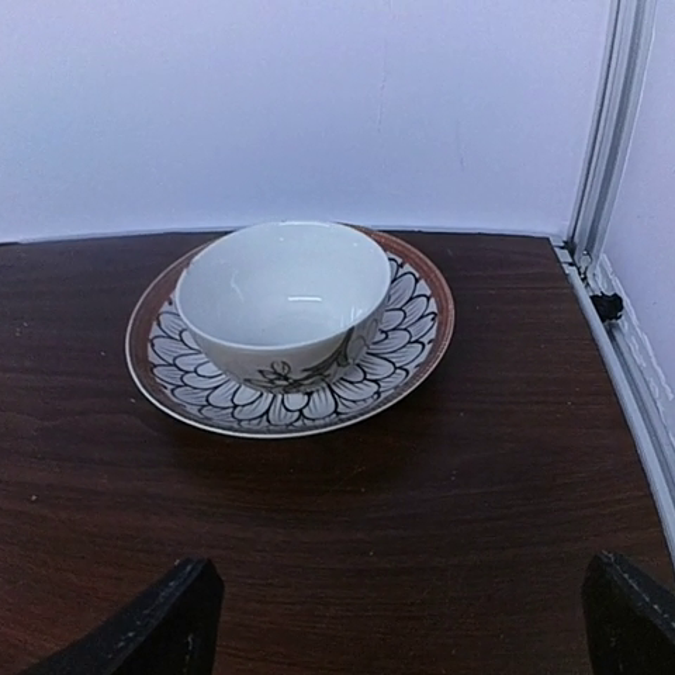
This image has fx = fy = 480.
Need to know: does aligning with the white bowl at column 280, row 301 require a leftward move of the jaws?
1: Yes
2: No
Answer: 1: Yes
Need to know: does aligning with the patterned plate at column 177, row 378 require a leftward move of the jaws?
1: No
2: Yes
Answer: 2: Yes
Is the white bowl beyond where the jaws end up after a 20 inches advance along their pointing direction?
1: Yes
2: No
Answer: 2: No
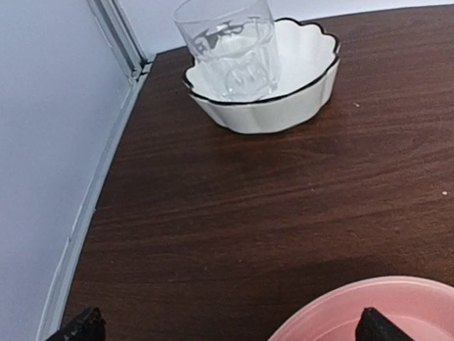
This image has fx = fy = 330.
Need to know: does aligning with the white bowl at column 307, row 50 require a leftward move of the jaws?
1: Yes
2: No
Answer: 2: No
Is the white bowl beyond where the jaws end up after a 20 inches advance along their pointing direction?
1: No
2: Yes
Answer: 1: No
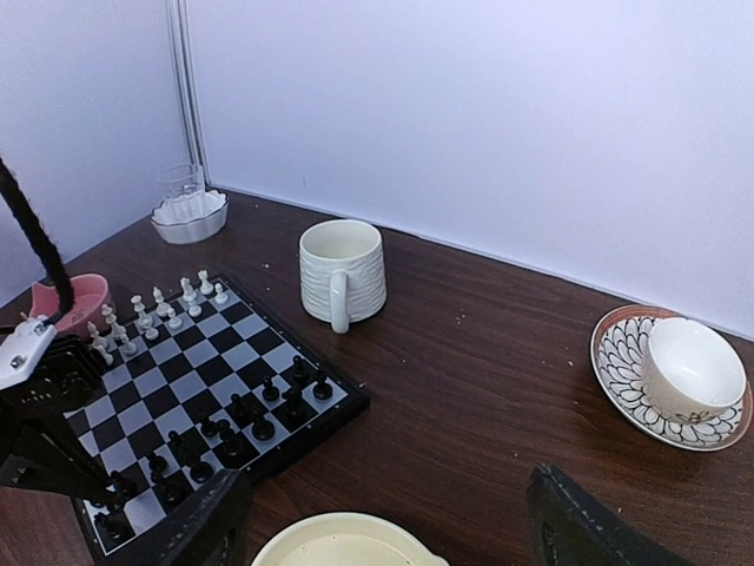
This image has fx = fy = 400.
Need to know: does aligning with the patterned plate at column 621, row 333 require a leftward move of the jaws?
1: No
2: Yes
Answer: 1: No
Is the board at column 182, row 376 beyond where the jaws end up after a 4 inches advance along their pointing direction?
1: No
2: Yes
Answer: 2: Yes
